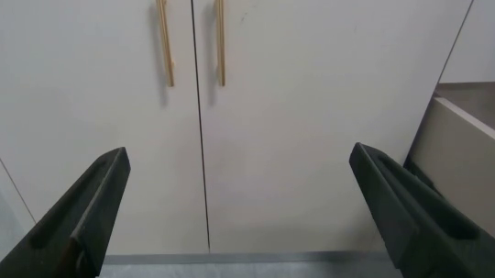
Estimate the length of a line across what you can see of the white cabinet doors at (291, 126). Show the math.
Real size ≈ 40.5 cm
Endpoints: (202, 126), (418, 126)
Apparent size = 418 − 202 = 216 px
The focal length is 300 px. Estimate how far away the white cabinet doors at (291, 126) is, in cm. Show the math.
Distance = focal length × real size / apparent size = 300 × 40.5 / 216 = 56.2 cm
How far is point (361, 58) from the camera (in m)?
0.479
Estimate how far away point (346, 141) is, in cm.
57.5
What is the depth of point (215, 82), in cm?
49.9
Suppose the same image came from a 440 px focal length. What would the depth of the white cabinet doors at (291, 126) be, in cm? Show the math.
Distance = focal length × real size / apparent size = 440 × 40.5 / 216 = 82.5 cm
